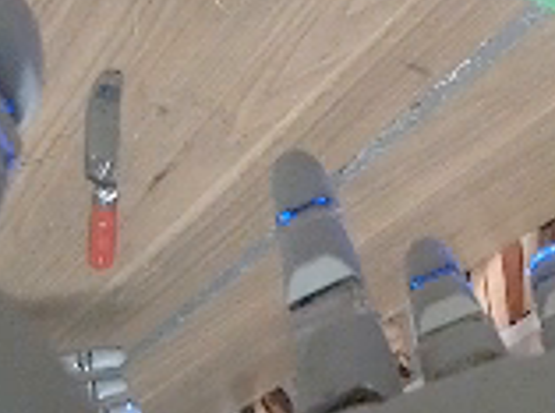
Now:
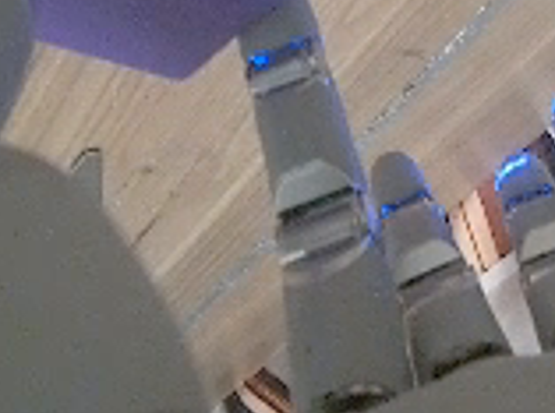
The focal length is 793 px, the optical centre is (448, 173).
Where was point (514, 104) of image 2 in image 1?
[535, 161]
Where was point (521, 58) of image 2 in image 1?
[535, 109]
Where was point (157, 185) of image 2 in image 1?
[171, 129]
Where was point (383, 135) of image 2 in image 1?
[394, 150]
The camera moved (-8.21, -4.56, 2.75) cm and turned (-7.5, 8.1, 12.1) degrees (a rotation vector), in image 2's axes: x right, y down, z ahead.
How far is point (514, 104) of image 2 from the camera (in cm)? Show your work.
Same point in image 1: (535, 161)
Lens distortion: small
Corrected for the turn = (535, 161) rotated by (7.5, -8.1, -12.1) degrees = (408, 51)
Disparity in x = 408 − 514 = -106 px
Pixels from centre = 408 − 448 = -40 px
Depth = (focal length × move right − pixels from centre × move ahead) ÷ disparity = (793 × (-8.21) − (-40) × 2.75) ÷ (-106) = (-6510.53 − (-110)) ÷ (-106) = -6400.53 ÷ (-106) = 60.4 cm
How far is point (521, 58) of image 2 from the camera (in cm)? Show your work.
Same point in image 1: (535, 109)
Lens distortion: small, but non-square pixels can throw off triangulation
Depth ≈ 51.8 cm
